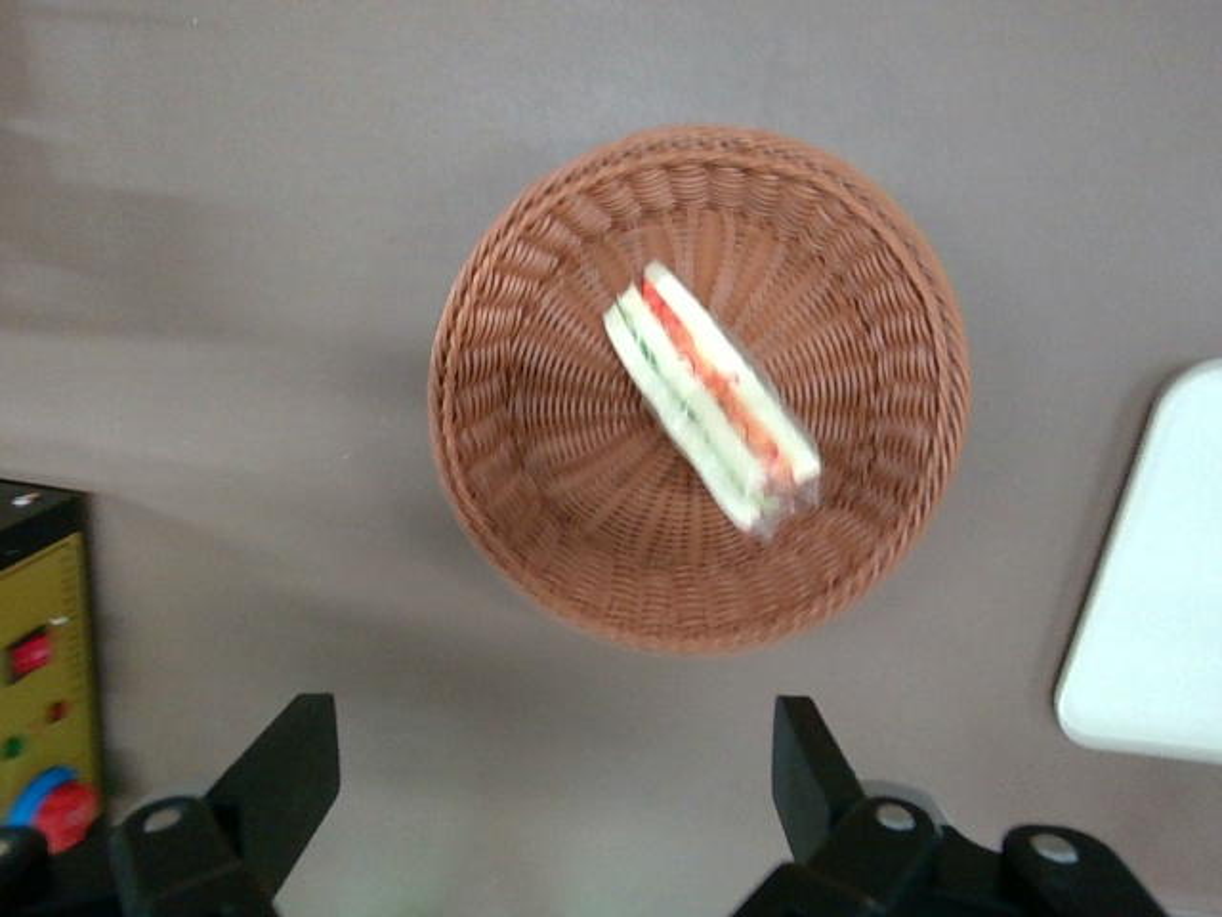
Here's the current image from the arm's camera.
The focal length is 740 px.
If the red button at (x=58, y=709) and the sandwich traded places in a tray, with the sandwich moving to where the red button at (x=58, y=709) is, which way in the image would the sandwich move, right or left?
left

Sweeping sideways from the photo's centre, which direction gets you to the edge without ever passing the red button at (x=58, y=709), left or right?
right

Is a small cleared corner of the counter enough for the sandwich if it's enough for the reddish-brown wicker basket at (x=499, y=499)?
yes

